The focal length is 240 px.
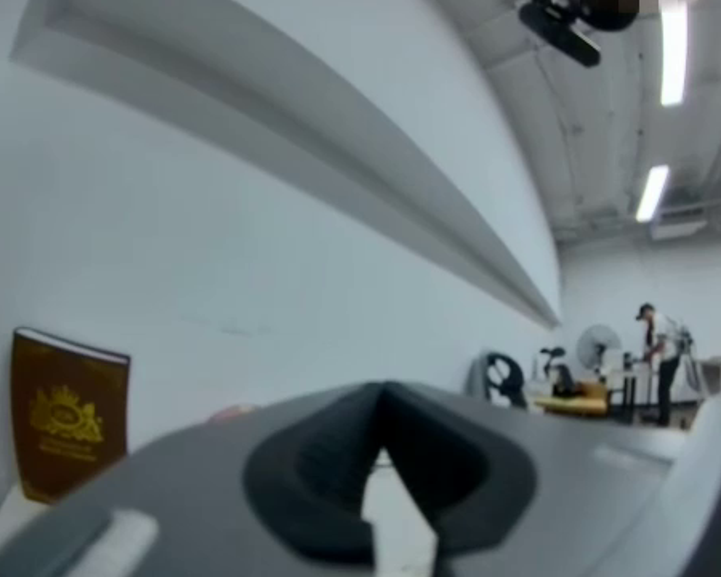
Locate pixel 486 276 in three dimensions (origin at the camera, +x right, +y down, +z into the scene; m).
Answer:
(0.622, -0.051, 1.103)

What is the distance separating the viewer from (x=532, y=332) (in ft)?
6.411

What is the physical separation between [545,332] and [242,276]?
338.2 centimetres

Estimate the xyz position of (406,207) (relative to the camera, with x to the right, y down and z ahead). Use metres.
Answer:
(0.133, -0.238, 0.673)

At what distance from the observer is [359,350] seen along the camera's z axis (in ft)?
1.741

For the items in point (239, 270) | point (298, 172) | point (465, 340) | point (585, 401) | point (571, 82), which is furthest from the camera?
point (571, 82)

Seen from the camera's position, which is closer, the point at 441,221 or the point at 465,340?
the point at 441,221

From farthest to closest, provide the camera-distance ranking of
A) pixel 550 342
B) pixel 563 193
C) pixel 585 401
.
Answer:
pixel 550 342 > pixel 563 193 > pixel 585 401

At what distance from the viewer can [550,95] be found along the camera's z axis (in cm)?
127.3

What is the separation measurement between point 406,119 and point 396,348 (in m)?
0.546

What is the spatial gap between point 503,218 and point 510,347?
2.935 ft

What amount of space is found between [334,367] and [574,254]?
5094 mm

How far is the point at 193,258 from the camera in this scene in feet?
1.047

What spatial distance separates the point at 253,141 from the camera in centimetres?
37.6

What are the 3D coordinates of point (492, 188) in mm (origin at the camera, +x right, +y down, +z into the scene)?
(524, -392, 823)

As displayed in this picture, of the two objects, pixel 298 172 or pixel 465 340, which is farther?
pixel 465 340

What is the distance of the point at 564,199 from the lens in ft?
8.236

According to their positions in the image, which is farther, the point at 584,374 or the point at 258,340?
the point at 584,374

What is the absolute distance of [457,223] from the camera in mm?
771

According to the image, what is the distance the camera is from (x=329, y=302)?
483mm

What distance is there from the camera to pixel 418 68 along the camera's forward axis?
508 mm

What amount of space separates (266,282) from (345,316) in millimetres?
181

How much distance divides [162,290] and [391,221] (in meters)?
0.527
